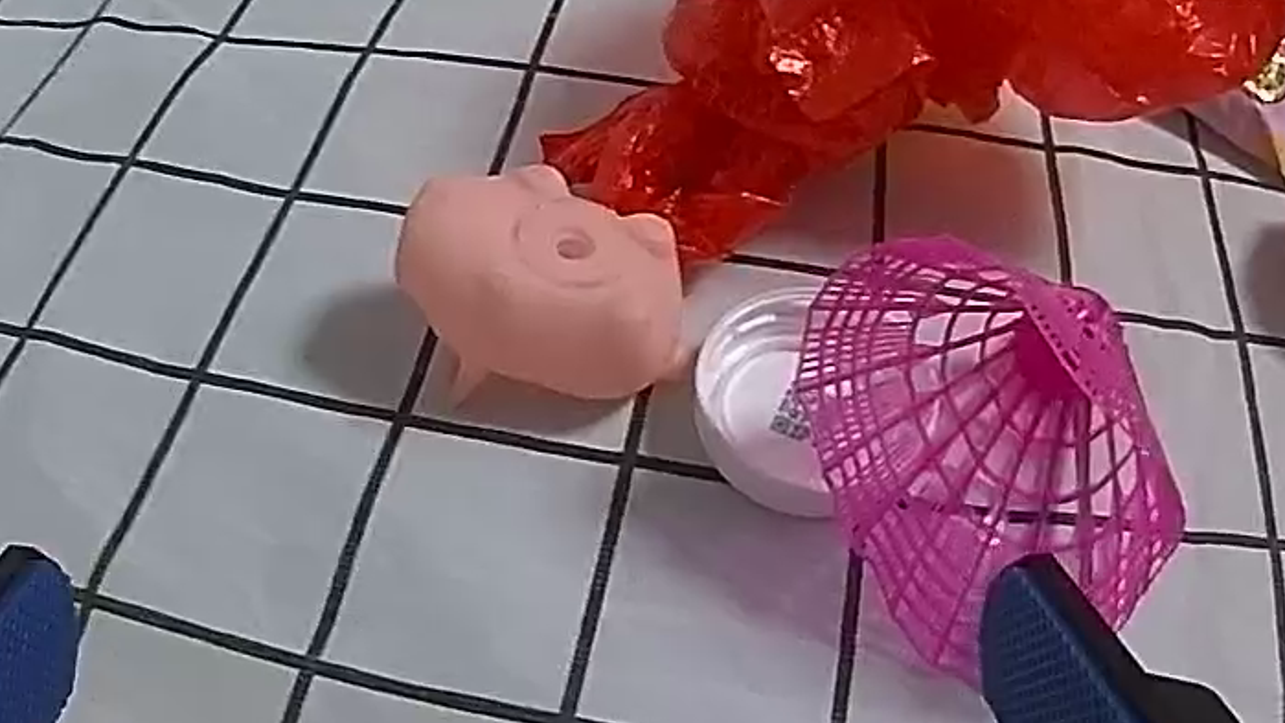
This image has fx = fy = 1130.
- To pan the camera from the white lid toward the shuttlecock, which way should it turn, right or left?
= right
- Suppose the pink pig toy leans over sideways onto the white lid. Which side of the pink pig toy should be propped, left or right, camera's view?
= right
- Turn the photo upside down with a half-turn. Is the shuttlecock then to the right or left of the pink pig toy?
= left
